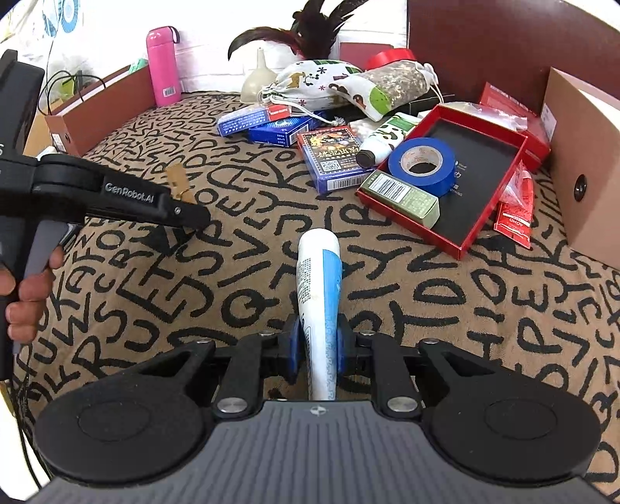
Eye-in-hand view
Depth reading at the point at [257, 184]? about 27.2 centimetres
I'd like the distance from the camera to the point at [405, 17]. about 32.4 centimetres
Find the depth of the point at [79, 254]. about 22.6 centimetres
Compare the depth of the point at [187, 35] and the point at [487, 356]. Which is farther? the point at [187, 35]
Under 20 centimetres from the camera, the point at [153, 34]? no
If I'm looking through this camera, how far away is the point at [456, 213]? about 20.7 centimetres
